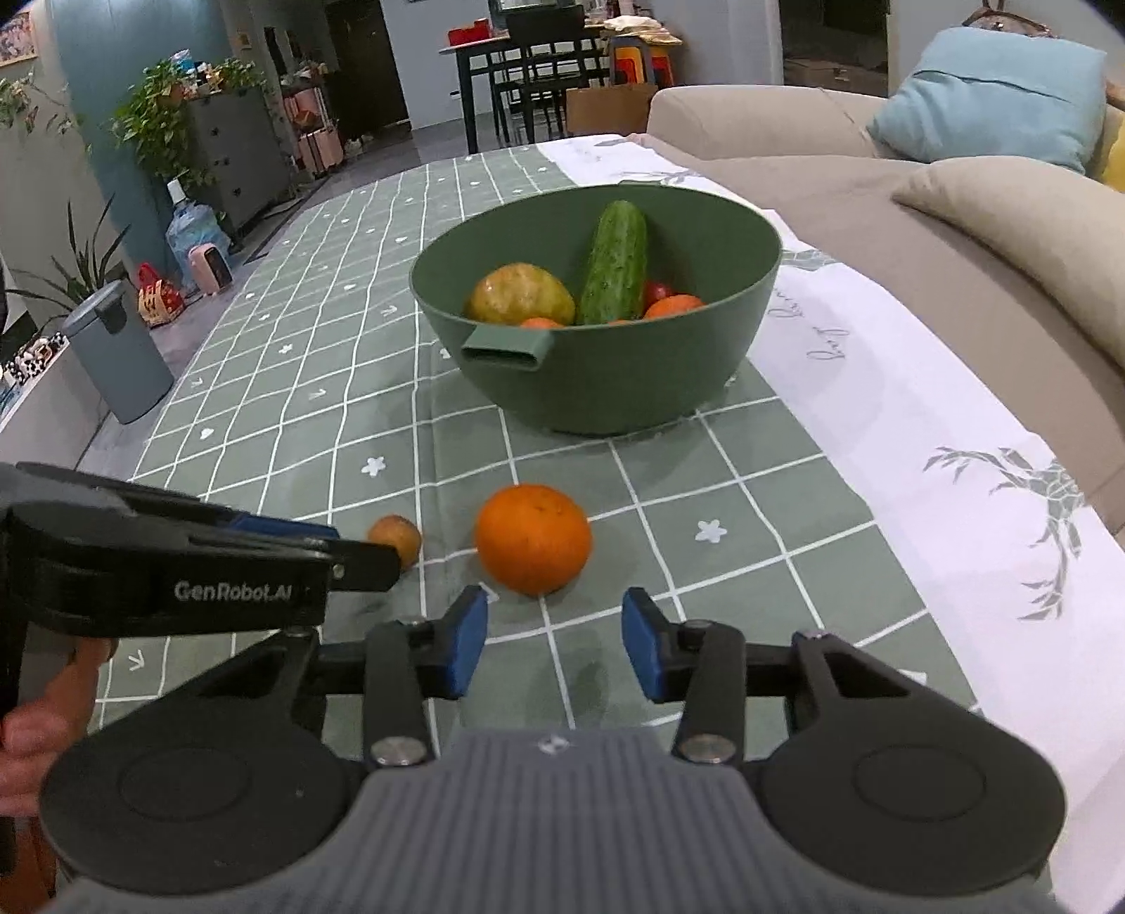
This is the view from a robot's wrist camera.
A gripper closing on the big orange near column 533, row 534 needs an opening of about 0.044 m.
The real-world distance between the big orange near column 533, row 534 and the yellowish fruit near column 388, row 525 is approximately 0.069 m.
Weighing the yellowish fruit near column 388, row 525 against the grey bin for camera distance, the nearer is the yellowish fruit.
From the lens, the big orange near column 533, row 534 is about 0.187 m away.
